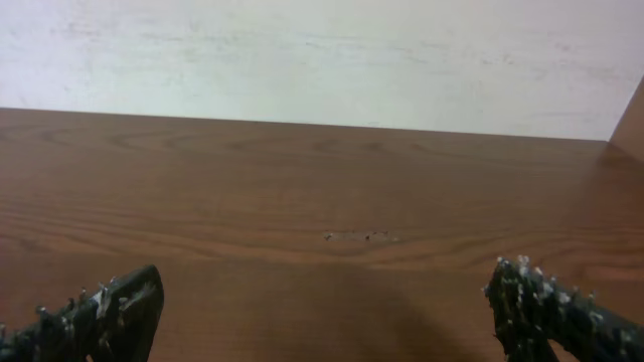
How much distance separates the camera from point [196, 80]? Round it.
58 cm
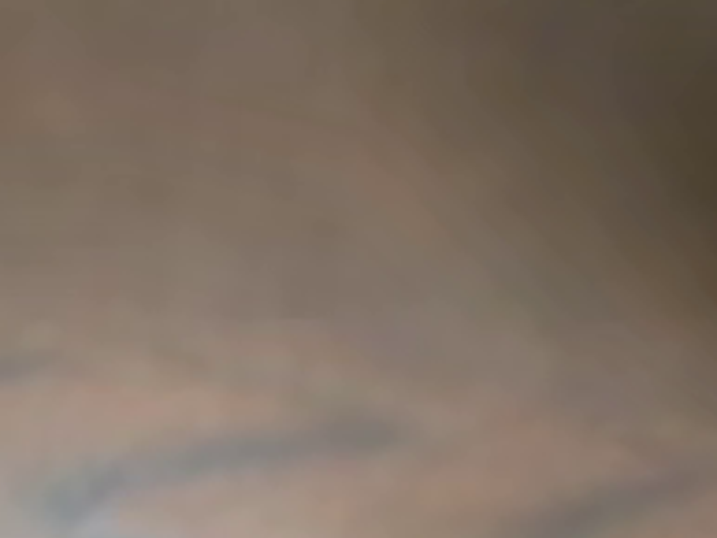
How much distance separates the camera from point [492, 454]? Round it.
37 cm
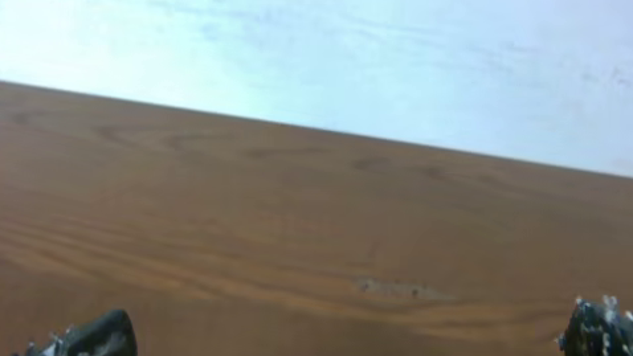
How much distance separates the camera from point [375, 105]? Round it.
60 cm
